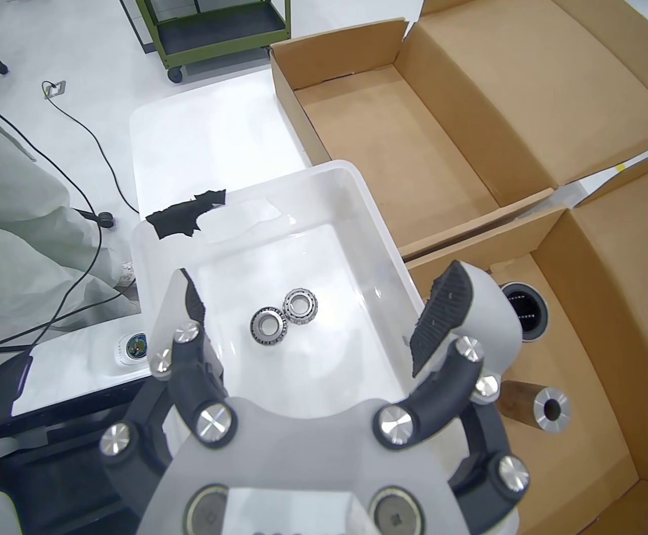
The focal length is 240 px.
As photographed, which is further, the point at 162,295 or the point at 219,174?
the point at 219,174

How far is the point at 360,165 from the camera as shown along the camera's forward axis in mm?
317

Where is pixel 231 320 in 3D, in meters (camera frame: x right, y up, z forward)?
(-0.093, -0.070, 0.259)

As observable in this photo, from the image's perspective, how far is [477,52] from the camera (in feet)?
0.95

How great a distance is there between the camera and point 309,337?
254 mm

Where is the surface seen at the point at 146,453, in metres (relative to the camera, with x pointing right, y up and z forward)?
(-0.048, -0.056, 0.063)

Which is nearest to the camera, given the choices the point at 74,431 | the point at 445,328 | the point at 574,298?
the point at 445,328

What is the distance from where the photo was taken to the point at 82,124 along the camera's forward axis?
110.1 cm

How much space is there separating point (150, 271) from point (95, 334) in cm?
46.3

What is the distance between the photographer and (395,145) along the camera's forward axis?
1.073 ft

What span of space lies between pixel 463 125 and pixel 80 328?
847 mm

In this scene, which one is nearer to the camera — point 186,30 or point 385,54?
point 385,54

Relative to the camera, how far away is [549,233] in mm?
249

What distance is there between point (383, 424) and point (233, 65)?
1658mm

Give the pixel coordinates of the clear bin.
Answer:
[385,233]

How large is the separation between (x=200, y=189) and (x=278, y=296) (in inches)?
6.87

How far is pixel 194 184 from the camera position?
0.31 meters

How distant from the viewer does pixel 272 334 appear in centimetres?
24.5
